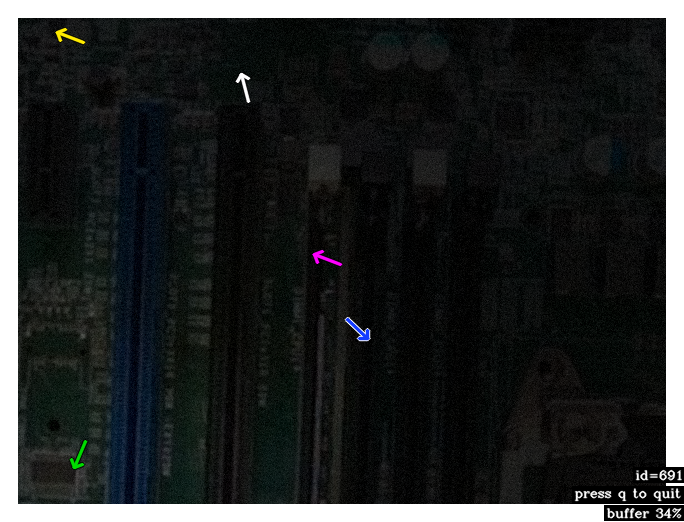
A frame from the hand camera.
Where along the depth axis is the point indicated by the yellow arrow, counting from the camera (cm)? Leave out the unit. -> 19.1
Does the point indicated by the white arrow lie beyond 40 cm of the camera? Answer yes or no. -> no
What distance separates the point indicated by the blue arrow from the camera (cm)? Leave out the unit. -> 18.8
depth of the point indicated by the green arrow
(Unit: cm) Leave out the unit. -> 18.7
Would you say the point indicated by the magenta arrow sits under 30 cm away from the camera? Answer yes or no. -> yes
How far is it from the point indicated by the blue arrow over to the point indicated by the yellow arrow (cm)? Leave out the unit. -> 9.6
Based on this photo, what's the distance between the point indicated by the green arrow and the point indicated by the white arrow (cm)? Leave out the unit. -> 9.4
